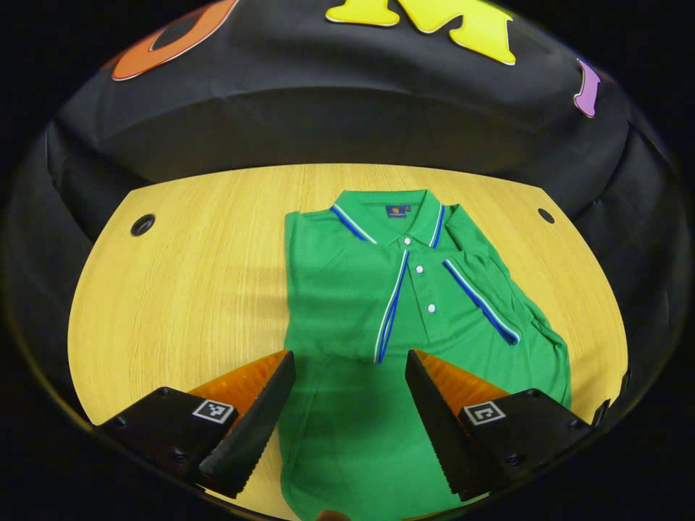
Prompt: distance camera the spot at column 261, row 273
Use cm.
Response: 25.7 cm

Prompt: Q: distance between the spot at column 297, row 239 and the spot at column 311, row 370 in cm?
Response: 17.8 cm

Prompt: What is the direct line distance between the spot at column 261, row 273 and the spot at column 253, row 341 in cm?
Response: 9.1 cm

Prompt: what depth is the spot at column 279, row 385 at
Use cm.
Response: 10.8 cm

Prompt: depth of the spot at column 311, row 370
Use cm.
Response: 19.1 cm

